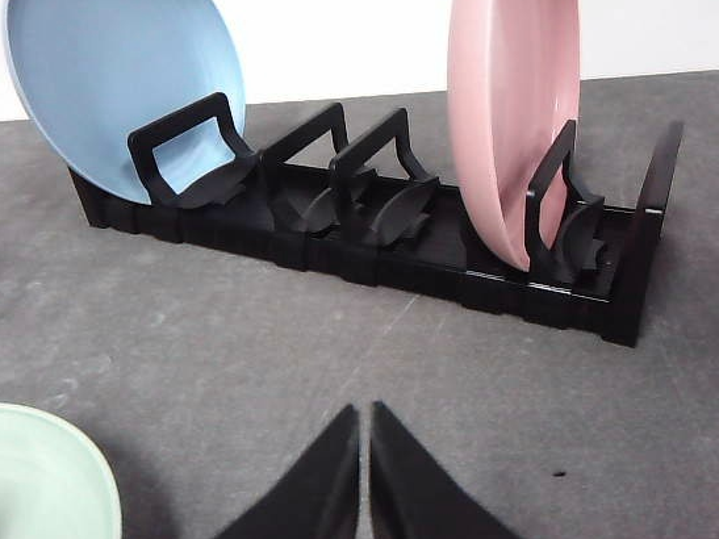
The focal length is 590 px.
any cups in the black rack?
no
Of the pink plate at column 510, row 112 and the blue plate at column 116, row 72, which one is farther from the camera?
the blue plate
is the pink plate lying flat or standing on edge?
standing on edge
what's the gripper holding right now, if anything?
nothing
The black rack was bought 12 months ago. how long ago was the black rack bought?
The black rack was bought 12 months ago.
